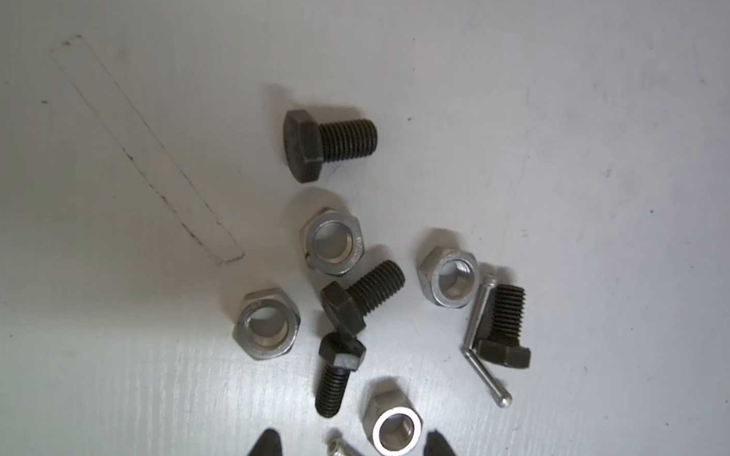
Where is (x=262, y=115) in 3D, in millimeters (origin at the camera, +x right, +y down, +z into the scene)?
(-40, -40, 136)

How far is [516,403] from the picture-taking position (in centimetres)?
17.7

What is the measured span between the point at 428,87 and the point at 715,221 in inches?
7.39

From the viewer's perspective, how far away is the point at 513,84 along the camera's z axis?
0.533 feet

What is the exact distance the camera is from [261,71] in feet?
0.443

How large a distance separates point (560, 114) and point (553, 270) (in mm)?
71

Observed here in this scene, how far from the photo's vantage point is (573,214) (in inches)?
6.95

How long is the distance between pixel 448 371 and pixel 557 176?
0.339 feet

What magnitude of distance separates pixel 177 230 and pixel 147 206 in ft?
0.043

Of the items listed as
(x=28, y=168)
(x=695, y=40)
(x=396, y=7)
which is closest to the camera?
(x=28, y=168)

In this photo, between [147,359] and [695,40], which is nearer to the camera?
[147,359]

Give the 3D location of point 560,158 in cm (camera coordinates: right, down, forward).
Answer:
(9.4, -3.0, 17.2)

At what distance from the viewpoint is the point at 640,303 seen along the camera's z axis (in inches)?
7.60

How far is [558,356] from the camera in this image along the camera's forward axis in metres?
0.181

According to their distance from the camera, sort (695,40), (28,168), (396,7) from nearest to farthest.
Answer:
(28,168)
(396,7)
(695,40)

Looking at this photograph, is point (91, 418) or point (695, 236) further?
point (695, 236)

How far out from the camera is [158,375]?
5.20 inches

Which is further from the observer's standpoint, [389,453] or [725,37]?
[725,37]

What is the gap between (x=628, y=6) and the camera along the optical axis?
175mm

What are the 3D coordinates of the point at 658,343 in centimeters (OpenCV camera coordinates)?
(16.9, 6.3, 19.9)

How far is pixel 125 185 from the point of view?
125mm

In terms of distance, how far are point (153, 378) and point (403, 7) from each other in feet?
0.567

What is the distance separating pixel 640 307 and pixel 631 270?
0.87 inches
